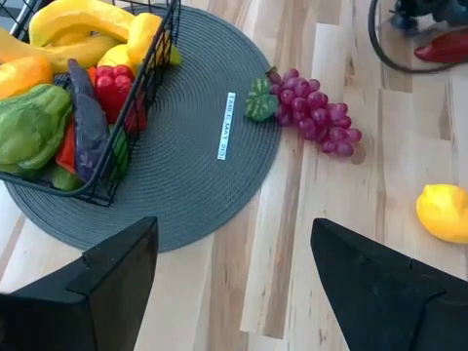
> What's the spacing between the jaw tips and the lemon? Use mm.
about 305 millimetres
